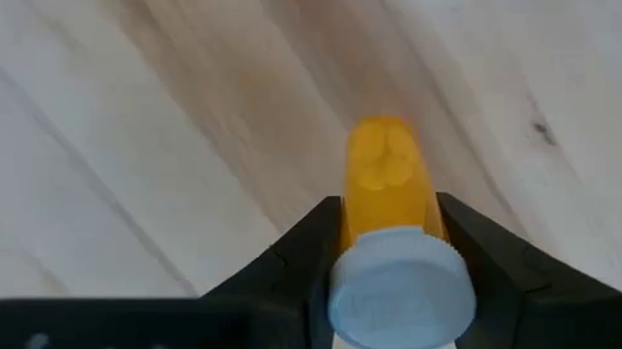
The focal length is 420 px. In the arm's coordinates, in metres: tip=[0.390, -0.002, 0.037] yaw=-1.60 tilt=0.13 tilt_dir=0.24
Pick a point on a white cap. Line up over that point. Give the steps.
White cap: pixel (398, 284)
Spot straight below the gripper: (385, 213)
Error right in the image ≈ 0.000 m
Error up in the image ≈ 0.003 m
Image right, in the arm's axes = (cos(yaw), sin(yaw)) = (cos(-1.60), sin(-1.60)) = (-0.029, -1.000)
Image up, in the arm's axes = (-sin(yaw), cos(yaw)) = (1.000, -0.029)
Move = error right × image right + error up × image up = 0.000 × (-0.029, -1.000) + 0.003 × (1.000, -0.029) = (0.003, 0.000) m
Target = tip + move = (0.390, -0.002) + (0.003, 0.000) = (0.393, -0.002) m
Distance to move = √(0.003² + 0.000²) = 0.003 m
Lined up already (within 0.02 m)? 0.003 < 0.02, so yes
